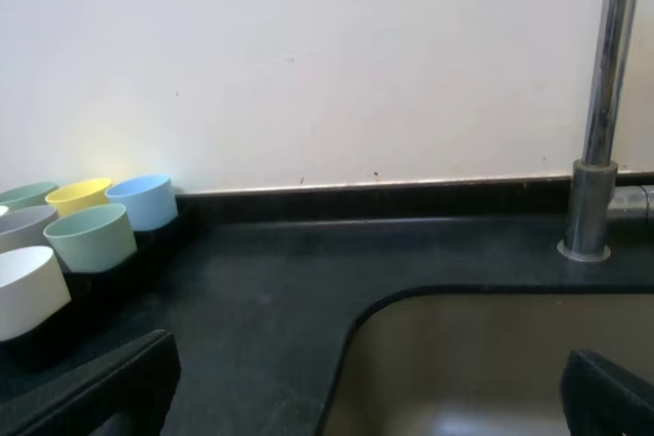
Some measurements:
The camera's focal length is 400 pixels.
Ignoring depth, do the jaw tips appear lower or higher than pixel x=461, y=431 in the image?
The jaw tips are higher in the image.

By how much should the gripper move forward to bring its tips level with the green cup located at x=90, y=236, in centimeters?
Around 26.0 centimeters to go.

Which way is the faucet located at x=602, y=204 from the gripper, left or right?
Right, that's it.

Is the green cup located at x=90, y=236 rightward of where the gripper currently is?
no

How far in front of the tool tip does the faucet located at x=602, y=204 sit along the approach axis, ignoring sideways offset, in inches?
10.0 inches ahead.

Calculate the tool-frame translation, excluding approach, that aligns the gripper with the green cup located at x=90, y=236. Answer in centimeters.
Move 28.1 centimeters to the left and 12.0 centimeters down.

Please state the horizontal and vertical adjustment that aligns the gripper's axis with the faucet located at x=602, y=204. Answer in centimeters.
In the end effector's frame, pointing the fingers straight at the faucet located at x=602, y=204 calls for a shift of 20.4 centimeters to the right and 7.8 centimeters down.

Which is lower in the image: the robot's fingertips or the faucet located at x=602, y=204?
The robot's fingertips are lower in the image.

